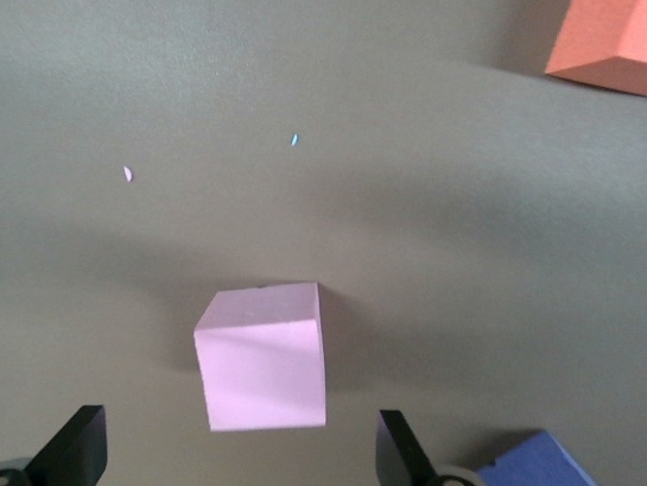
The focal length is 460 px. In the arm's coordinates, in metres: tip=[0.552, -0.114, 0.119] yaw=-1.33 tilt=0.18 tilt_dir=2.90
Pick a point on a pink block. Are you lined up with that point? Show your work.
Pink block: at (258, 336)
Going straight down, the gripper lands at: (261, 348)
Offset right in the image ≈ -0.001 m
Offset up in the image ≈ 0.007 m
Image right, in the arm's axes = (cos(yaw), sin(yaw)) = (cos(-1.33), sin(-1.33)) = (0.238, -0.971)
Image up, in the arm's axes = (-sin(yaw), cos(yaw)) = (0.971, 0.238)
Move = offset right × image right + offset up × image up = -0.001 × (0.238, -0.971) + 0.007 × (0.971, 0.238) = (0.007, 0.003) m
Goal = tip + move = (0.552, -0.114) + (0.007, 0.003) = (0.559, -0.111) m
Length of the move = √(0.007² + 0.003²) = 0.008 m
Lined up (within 0.02 m)? 0.008 < 0.02, so yes
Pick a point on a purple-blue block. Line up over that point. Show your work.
Purple-blue block: at (537, 467)
Going straight down, the gripper lands at: (261, 348)
Offset right in the image ≈ 0.164 m
Offset up in the image ≈ -0.098 m
Image right, in the arm's axes = (cos(yaw), sin(yaw)) = (cos(-1.33), sin(-1.33)) = (0.238, -0.971)
Image up, in the arm's axes = (-sin(yaw), cos(yaw)) = (0.971, 0.238)
Move = offset right × image right + offset up × image up = 0.164 × (0.238, -0.971) + (-0.098) × (0.971, 0.238) = (-0.056, -0.183) m
Goal = tip + move = (0.552, -0.114) + (-0.056, -0.183) = (0.496, -0.297) m
Length of the move = √((-0.056)² + (-0.183)²) = 0.191 m
Lined up before moving (within 0.02 m)? 0.191 ≥ 0.02, so no
